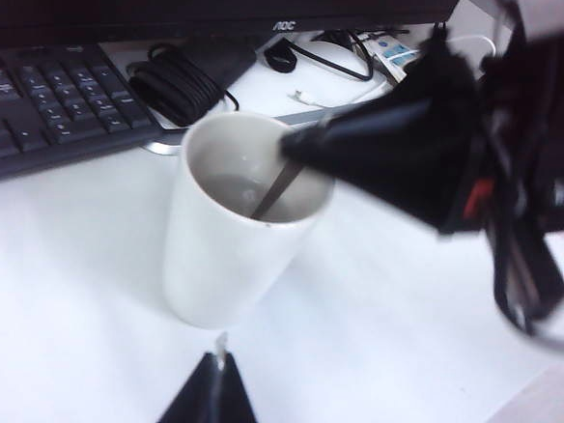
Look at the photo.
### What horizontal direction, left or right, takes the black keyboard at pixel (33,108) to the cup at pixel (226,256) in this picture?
Right

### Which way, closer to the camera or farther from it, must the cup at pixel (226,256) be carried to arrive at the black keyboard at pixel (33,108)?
Farther

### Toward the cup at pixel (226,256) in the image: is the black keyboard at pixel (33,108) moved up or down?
Down

